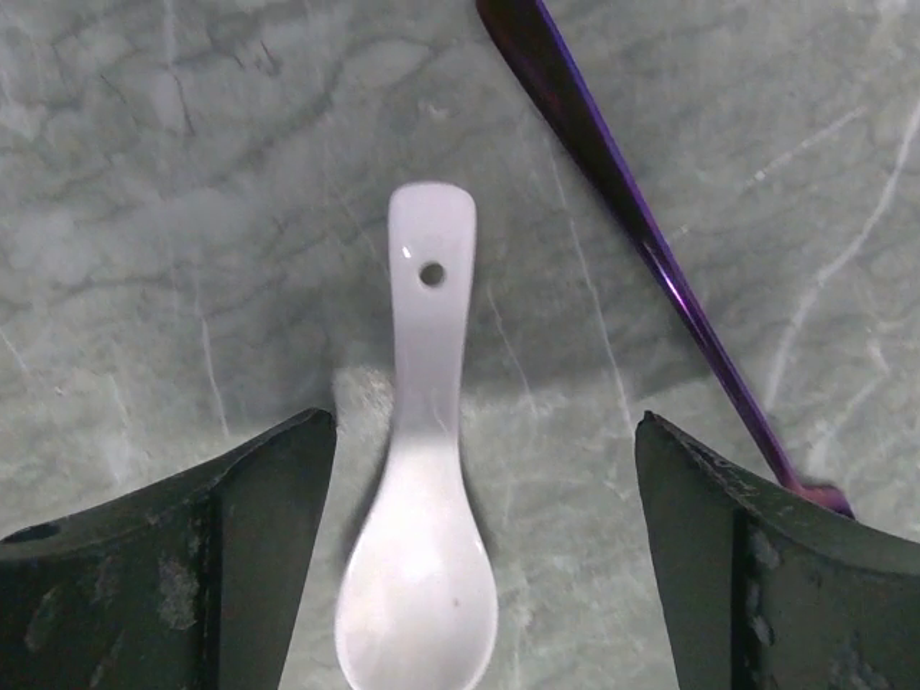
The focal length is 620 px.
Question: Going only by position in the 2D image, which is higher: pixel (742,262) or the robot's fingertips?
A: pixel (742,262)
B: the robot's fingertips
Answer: A

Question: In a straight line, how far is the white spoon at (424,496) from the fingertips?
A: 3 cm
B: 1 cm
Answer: A

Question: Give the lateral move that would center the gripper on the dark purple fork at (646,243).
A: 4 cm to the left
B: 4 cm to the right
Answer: B

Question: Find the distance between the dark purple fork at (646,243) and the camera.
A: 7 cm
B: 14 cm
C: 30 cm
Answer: B

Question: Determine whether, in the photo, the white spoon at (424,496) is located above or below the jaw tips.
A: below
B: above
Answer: A

